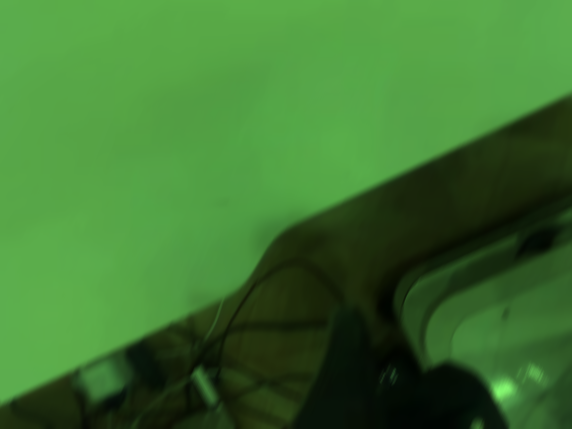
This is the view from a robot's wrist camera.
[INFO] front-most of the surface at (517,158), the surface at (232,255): surface at (232,255)
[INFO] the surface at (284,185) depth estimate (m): 0.341
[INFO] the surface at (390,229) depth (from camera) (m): 1.215
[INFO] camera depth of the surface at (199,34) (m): 0.341
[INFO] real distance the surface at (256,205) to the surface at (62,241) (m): 0.125
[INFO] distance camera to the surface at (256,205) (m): 0.344
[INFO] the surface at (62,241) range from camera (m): 0.347
